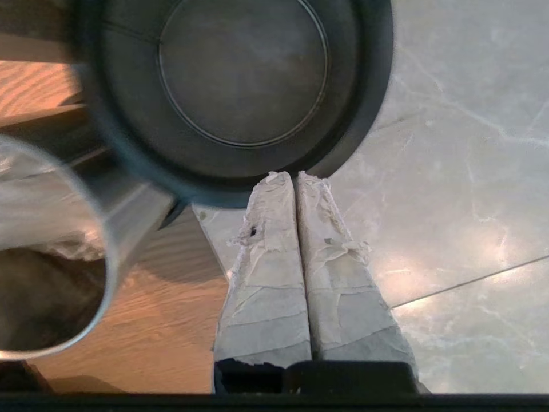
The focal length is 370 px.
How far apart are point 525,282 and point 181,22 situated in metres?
0.717

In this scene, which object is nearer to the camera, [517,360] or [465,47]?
[465,47]

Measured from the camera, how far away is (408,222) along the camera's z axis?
62.4 cm

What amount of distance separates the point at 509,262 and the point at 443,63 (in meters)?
0.363

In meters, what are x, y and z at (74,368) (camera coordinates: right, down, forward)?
(-0.385, 0.313, 0.687)

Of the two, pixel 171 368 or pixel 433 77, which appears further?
pixel 171 368

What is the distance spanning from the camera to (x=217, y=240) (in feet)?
2.001

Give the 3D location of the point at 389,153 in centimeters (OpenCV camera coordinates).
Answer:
(18.0, -8.3, 58.8)

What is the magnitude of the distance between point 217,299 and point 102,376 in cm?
29.2

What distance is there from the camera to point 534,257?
65.3 centimetres

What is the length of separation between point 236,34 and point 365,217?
13.65 inches

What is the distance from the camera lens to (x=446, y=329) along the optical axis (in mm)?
691

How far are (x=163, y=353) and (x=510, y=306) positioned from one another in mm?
647

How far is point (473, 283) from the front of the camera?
0.663m

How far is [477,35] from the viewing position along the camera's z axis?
54.8 cm

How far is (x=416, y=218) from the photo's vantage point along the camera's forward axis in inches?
24.53

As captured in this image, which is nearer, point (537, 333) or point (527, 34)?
point (527, 34)

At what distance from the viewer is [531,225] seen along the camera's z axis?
0.638 metres

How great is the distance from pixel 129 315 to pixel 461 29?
0.707 metres

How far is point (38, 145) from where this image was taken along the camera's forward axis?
260 millimetres

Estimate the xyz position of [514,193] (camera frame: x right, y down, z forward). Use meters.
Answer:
(0.398, -0.021, 0.620)
